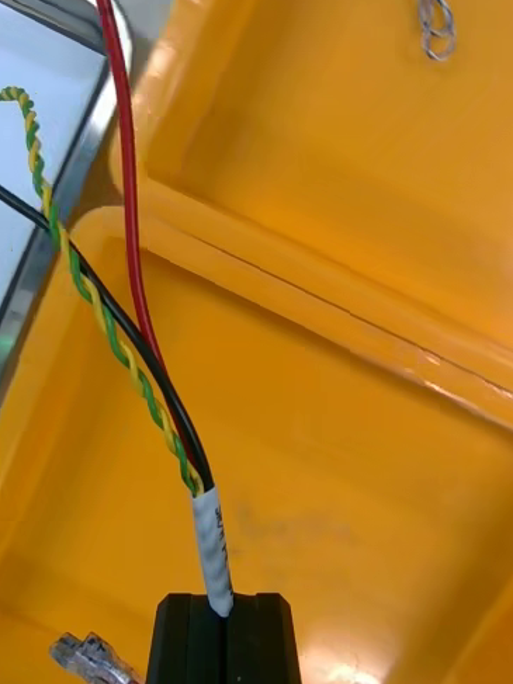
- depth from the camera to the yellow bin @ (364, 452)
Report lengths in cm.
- 34.5 cm.
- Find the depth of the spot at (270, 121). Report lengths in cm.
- 31.1 cm.
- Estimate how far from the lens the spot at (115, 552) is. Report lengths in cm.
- 35.9 cm.
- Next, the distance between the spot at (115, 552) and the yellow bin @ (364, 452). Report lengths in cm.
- 17.4 cm.
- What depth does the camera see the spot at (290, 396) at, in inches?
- 13.3 in.
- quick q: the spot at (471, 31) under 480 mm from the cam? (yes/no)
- Yes.
